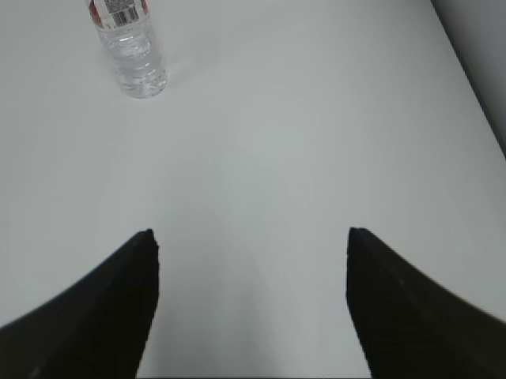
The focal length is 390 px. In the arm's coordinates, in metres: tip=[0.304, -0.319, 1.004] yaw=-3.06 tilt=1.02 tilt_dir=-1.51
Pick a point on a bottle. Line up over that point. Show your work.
Bottle: at (122, 21)
Spot straight below the gripper: (236, 369)
Offset right in the picture ≈ -0.125 m
Offset up in the picture ≈ 0.324 m
Picture right, in the arm's axes = (cos(yaw), sin(yaw)) = (cos(-3.06), sin(-3.06)) = (-0.997, -0.082)
Picture up, in the arm's axes = (-sin(yaw), cos(yaw)) = (0.082, -0.997)
Move = offset right · picture right + offset up · picture up = -0.125 · (-0.997, -0.082) + 0.324 · (0.082, -0.997) = (0.151, -0.313) m
New position = tip + move = (0.304, -0.319) + (0.151, -0.313) = (0.455, -0.632) m
Distance to move = √(0.151² + (-0.313)²) = 0.348 m
Lined up to begin with (within 0.02 m)? 0.348 ≥ 0.02, so no
